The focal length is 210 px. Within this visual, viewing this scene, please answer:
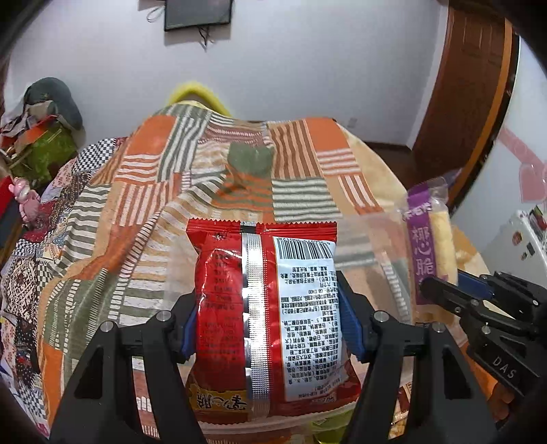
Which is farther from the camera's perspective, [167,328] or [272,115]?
[272,115]

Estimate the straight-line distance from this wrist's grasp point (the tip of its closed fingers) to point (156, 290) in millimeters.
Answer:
161

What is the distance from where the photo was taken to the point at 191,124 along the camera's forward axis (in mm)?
549

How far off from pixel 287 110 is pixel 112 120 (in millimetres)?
1286

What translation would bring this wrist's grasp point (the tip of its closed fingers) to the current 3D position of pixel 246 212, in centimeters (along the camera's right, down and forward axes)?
(-4.9, -5.0, 24.4)

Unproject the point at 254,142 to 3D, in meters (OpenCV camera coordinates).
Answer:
(-0.051, -0.204, 0.517)

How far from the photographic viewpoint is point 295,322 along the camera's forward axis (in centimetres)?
8.3

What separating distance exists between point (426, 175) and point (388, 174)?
5.540ft

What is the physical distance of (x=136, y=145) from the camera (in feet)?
1.497

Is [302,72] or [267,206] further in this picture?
[302,72]

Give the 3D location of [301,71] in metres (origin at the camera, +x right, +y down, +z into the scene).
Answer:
(0.187, -1.030, 1.175)

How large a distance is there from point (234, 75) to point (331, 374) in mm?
1465

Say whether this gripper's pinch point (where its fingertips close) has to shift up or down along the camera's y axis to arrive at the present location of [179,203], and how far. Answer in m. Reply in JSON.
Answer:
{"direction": "up", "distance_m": 0.063}

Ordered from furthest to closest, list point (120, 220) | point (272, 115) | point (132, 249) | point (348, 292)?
point (272, 115), point (120, 220), point (132, 249), point (348, 292)

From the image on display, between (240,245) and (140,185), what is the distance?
440 millimetres

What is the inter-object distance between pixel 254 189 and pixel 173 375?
0.399m

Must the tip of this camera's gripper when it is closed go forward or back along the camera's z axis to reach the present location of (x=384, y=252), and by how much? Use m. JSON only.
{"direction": "forward", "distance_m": 0.121}

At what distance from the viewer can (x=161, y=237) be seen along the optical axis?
0.276m

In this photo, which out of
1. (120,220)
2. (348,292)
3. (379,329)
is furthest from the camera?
(120,220)

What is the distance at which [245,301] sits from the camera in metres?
0.086

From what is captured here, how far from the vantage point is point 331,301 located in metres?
0.089

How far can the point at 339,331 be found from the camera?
0.083 metres

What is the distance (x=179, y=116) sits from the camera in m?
0.548

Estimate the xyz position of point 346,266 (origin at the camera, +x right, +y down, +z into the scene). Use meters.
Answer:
(0.087, 0.055, 0.238)

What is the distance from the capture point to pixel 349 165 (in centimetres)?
49.0

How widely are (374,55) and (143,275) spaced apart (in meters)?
1.873

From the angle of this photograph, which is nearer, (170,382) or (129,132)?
(170,382)
